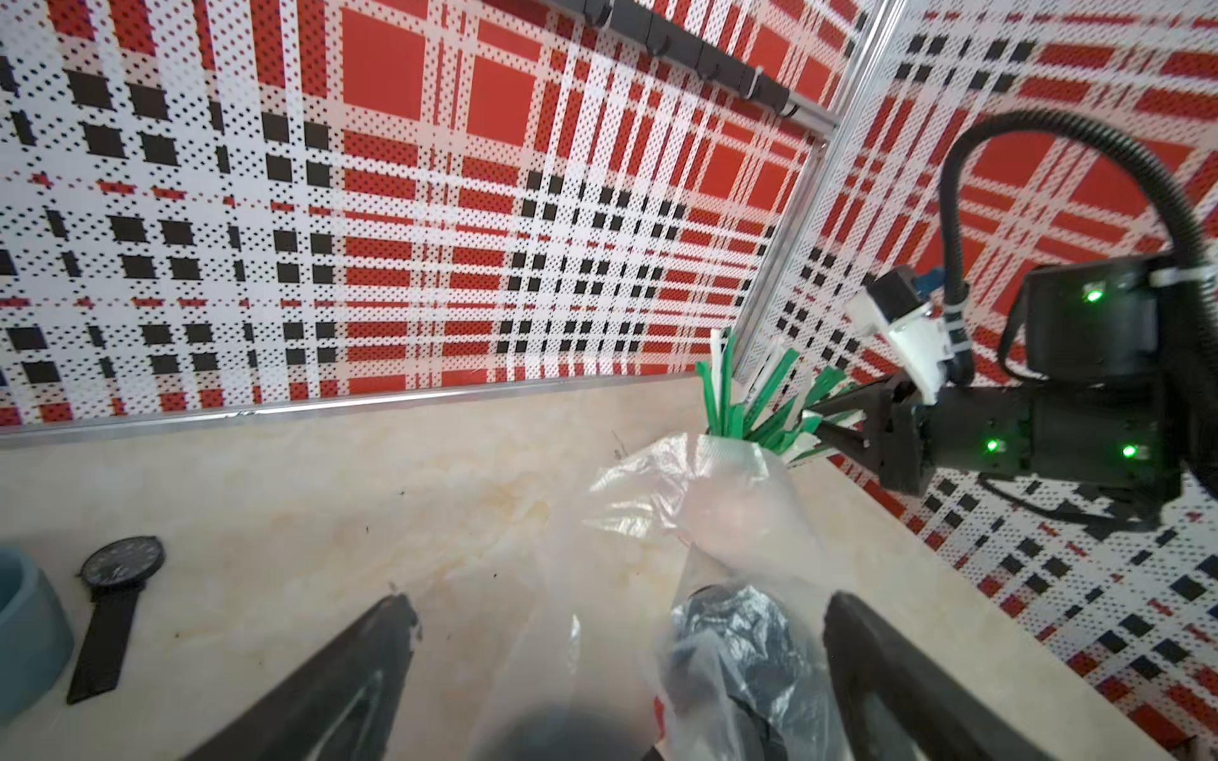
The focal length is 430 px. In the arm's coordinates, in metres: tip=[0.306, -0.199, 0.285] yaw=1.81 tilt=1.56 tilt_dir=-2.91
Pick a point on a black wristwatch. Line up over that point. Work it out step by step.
Black wristwatch: at (115, 579)
Going straight down, the gripper lands: below the picture
Offset right in the picture: about -0.297 m
Offset up in the picture: about 0.145 m
Picture right, in the arm's axes = (cos(yaw), sin(yaw)) = (cos(1.81), sin(1.81)) = (-0.237, 0.972)
Picture up, in the arm's axes = (-sin(yaw), cos(yaw)) = (-0.972, -0.237)
Move = offset right * picture right + offset up * picture up = -0.297 * (-0.237, 0.972) + 0.145 * (-0.972, -0.237) = (-0.071, -0.323) m
Goal = tip + move = (0.306, -0.199) + (-0.071, -0.323) = (0.235, -0.522) m
Length of the move = sqrt((-0.071)^2 + (-0.323)^2) = 0.331 m
Lined up before the move (within 0.02 m)? 0.331 >= 0.02, so no
